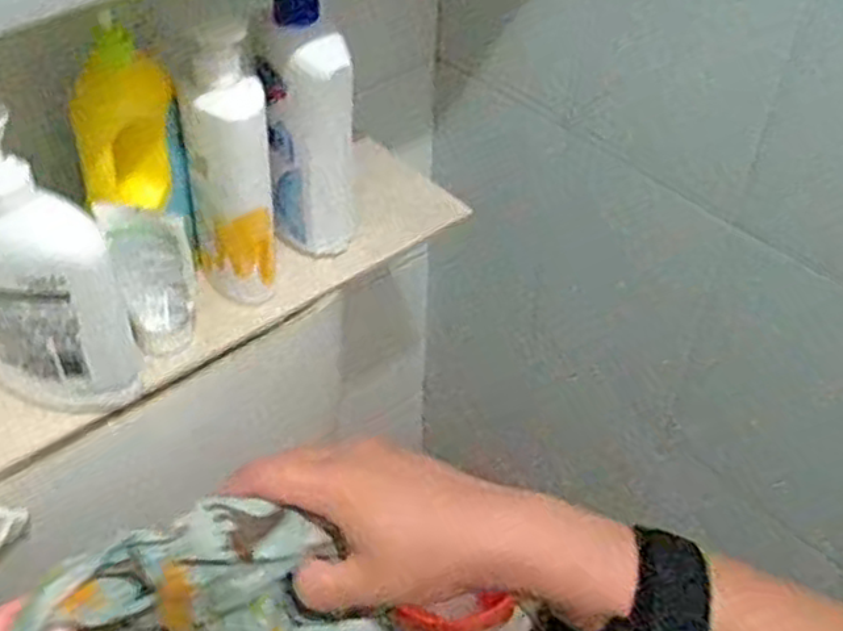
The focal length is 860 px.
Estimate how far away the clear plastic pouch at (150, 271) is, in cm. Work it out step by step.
Endpoints: (126, 205), (177, 353)
True size ≈ 12.6 cm
Size in pixels = √((177 - 126)² + (353 - 205)²) = 157 px
Distance from the camera = focal length × true size / size in pixels = 860 × 12.6 / 157 = 69.0 cm
